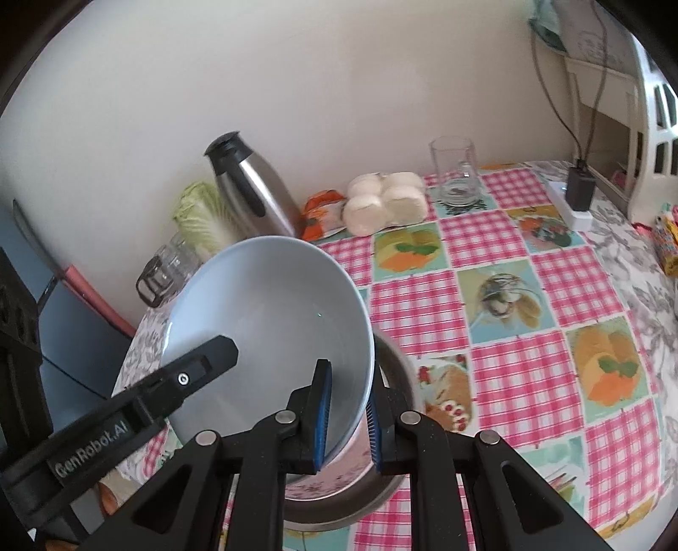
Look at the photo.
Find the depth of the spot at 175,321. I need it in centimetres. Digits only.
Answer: 12.3
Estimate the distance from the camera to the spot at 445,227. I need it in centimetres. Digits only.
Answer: 40.2
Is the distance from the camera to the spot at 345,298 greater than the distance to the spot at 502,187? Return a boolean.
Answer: false
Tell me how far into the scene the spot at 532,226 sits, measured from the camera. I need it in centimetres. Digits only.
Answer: 33.0
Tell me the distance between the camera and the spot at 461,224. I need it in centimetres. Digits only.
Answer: 39.3
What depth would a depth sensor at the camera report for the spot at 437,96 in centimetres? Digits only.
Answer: 40.5
